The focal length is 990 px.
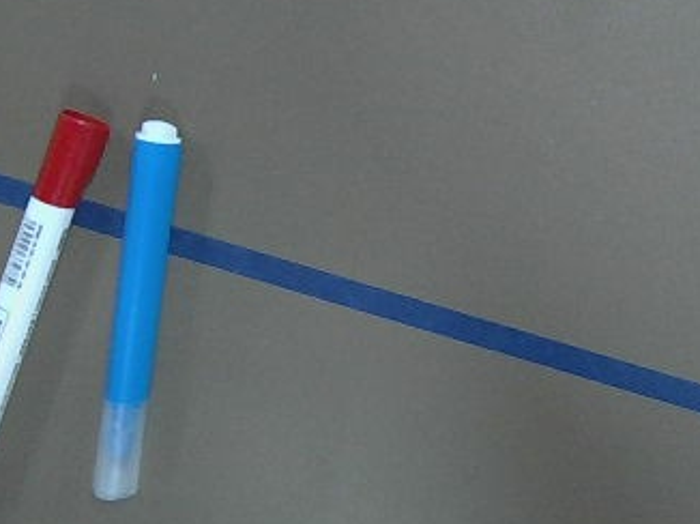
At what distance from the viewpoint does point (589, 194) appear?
13.08 inches

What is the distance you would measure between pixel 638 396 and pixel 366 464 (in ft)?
0.330

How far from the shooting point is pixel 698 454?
34.4cm

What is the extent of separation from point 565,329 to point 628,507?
6.9 cm

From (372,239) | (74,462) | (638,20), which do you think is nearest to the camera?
(638,20)

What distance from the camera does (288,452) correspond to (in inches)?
14.44

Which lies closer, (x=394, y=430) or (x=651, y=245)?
(x=651, y=245)

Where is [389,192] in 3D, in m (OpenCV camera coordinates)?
(0.014, -0.024, 0.343)

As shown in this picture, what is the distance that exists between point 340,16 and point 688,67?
0.119m

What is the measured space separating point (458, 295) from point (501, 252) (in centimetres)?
2.1

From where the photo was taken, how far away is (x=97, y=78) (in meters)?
0.352

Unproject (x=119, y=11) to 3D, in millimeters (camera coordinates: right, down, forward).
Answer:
(-78, -86, 346)

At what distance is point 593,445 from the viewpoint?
0.349m

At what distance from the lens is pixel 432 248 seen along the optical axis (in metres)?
0.344

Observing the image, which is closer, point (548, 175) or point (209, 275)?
point (548, 175)

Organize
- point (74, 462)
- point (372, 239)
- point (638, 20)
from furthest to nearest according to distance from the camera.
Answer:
1. point (74, 462)
2. point (372, 239)
3. point (638, 20)

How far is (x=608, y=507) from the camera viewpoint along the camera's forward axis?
0.353m

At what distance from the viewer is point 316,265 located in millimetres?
352

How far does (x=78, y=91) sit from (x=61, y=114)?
0.013m

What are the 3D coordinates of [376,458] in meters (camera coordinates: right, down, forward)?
(0.010, 0.070, 0.362)

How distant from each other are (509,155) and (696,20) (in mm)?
77

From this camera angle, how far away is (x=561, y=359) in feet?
1.131
